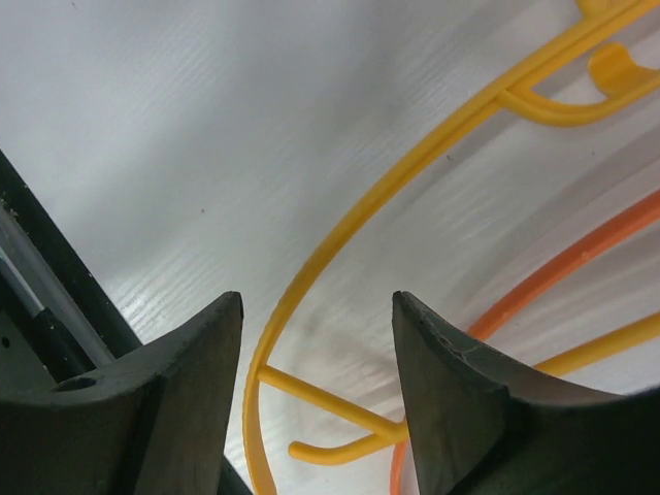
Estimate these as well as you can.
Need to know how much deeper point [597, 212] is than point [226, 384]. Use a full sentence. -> Point [597, 212] is farther from the camera than point [226, 384] by 1.3 in.
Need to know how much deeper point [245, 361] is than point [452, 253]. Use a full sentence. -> Point [245, 361] is farther from the camera than point [452, 253] by 1.5 in.
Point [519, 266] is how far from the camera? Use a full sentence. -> Measured from the camera, point [519, 266] is 6.6 in away.
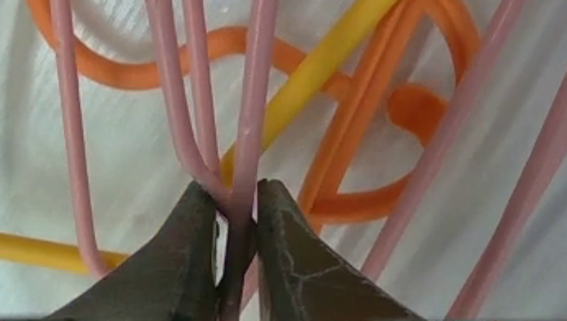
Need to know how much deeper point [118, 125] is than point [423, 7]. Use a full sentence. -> Point [118, 125] is farther from the camera than point [423, 7] by 1.4 in.
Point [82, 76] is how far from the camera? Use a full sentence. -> Measured from the camera, point [82, 76] is 7.2 in away.
